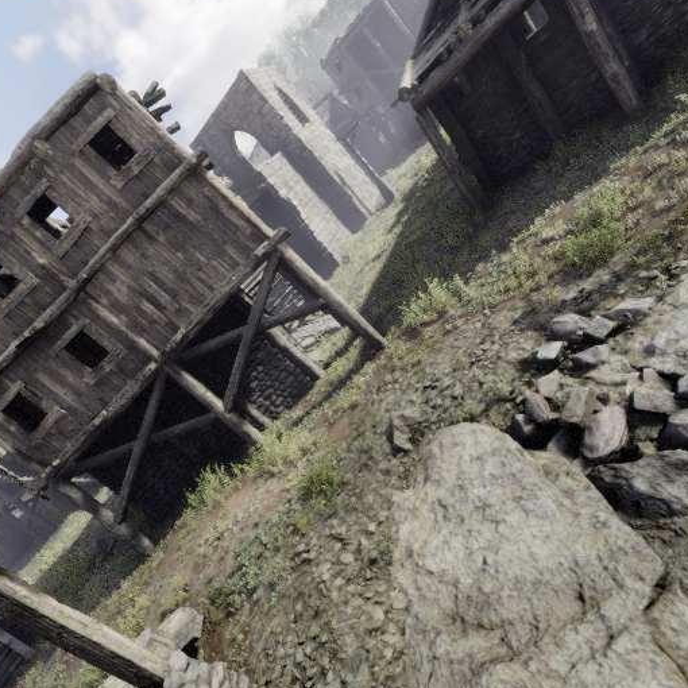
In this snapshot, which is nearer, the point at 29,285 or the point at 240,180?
the point at 29,285

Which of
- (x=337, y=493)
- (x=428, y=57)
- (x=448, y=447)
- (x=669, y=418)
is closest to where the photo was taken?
(x=669, y=418)

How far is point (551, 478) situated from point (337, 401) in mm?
7349

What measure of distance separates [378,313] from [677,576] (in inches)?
465

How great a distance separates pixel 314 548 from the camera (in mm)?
7354

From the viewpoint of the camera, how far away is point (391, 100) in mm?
41609

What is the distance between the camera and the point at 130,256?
11417 mm

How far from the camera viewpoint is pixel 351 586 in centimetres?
627

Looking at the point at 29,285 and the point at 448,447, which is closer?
the point at 448,447

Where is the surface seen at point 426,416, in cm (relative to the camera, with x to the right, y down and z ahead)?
(173, 155, 909)

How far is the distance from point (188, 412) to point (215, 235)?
20.3 ft

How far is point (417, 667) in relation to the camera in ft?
16.0

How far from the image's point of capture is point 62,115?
10.6 meters

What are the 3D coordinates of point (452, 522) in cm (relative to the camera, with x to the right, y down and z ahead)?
(162, 271, 641)

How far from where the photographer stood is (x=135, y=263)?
11466mm

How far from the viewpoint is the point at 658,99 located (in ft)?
37.2

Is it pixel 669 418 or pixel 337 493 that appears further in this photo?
pixel 337 493

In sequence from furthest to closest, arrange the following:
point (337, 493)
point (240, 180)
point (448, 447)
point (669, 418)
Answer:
point (240, 180) → point (337, 493) → point (448, 447) → point (669, 418)

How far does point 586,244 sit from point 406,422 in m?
5.06

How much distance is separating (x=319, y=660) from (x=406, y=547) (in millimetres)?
2020

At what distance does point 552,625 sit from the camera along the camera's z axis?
4322mm

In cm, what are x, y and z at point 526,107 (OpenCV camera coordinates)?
(595, -770, 1491)

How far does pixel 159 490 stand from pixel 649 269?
14992 millimetres
